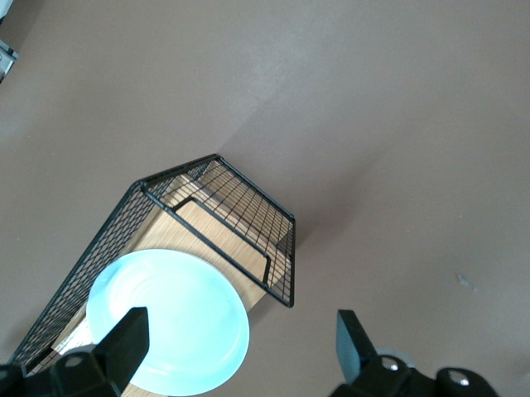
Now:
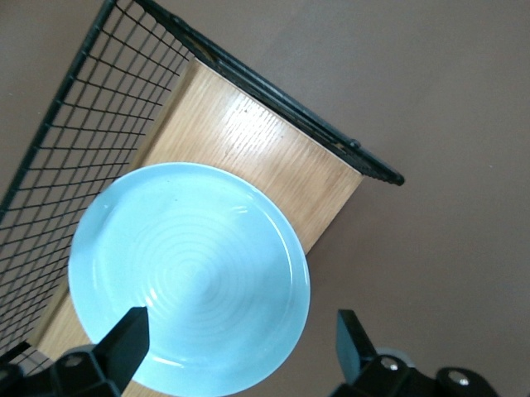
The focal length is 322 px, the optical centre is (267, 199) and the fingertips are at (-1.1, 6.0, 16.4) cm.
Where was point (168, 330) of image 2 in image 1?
[157, 349]
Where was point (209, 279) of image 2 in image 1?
[184, 319]
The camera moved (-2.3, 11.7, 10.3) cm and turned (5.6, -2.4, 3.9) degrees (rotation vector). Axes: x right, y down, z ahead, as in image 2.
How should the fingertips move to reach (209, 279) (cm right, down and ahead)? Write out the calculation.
Same point in image 1: (184, 319)
Lens distortion: small
Corrected for the turn = (184, 319) rotated by (-5.6, 2.4, -3.9) degrees = (205, 360)
Disparity in y = 360 − 279 = 81 px
Pixels from centre = 360 − 199 = 161 px
Depth = (focal length × move down − pixels from centre × move ahead) / disparity = (322 × 11.7 − 161 × 10.3) / 81 = (3767.4 − 1658.3) / 81 = 2109.1 / 81 = 26.0 cm
Right of the camera = (x − centre x) × depth / focal length = (209 − 267) × 26.0 / 322 = -4.7 cm
Down from the camera = (y − centre y) × depth / focal length = (279 − 199) × 26.0 / 322 = 6.5 cm
From the fingertips = (right, down, depth) − fingertips = (-4.7, 6.5, 26.0) − (-1.1, 6.0, 16.4) = (-3.6, 0.5, 9.6) cm
Would the fingertips close on that exact spot? no
